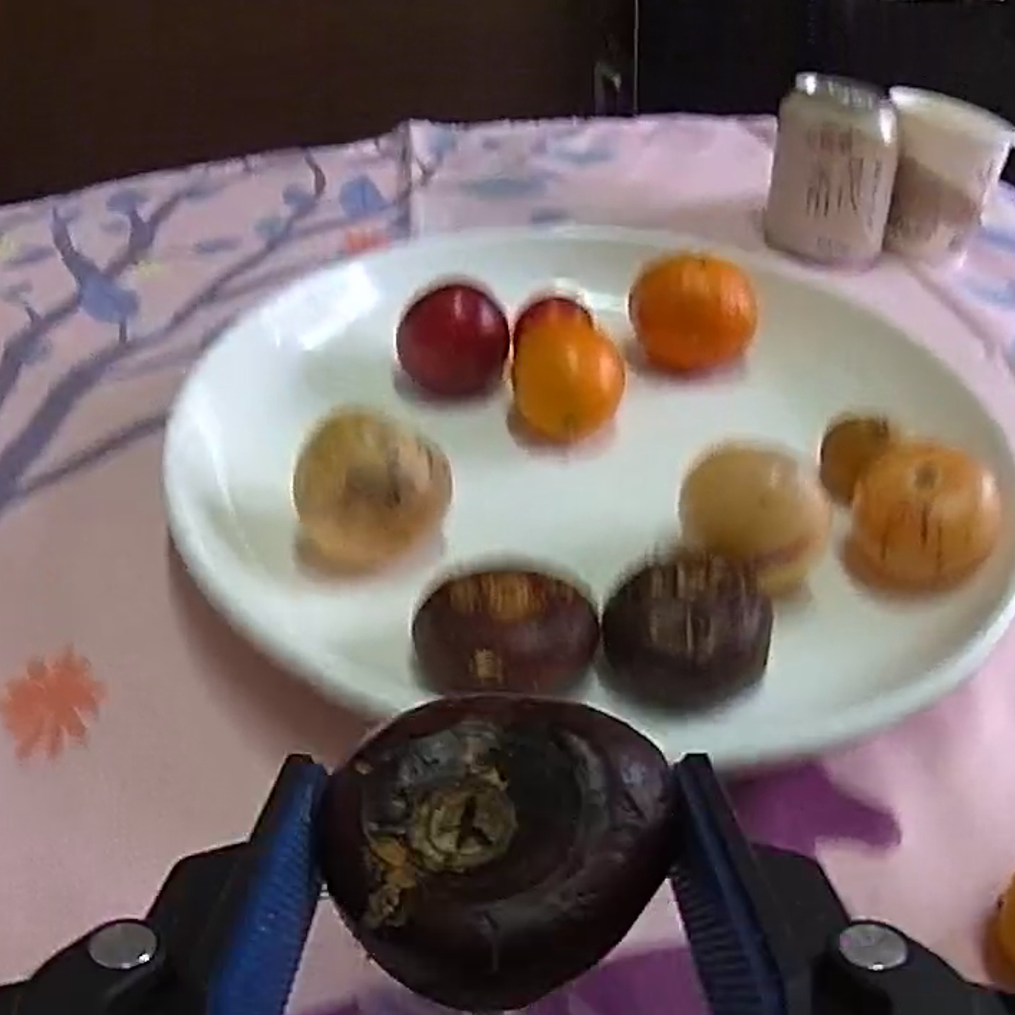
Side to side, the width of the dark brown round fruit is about 4.4 cm.
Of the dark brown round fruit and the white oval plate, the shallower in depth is the dark brown round fruit.
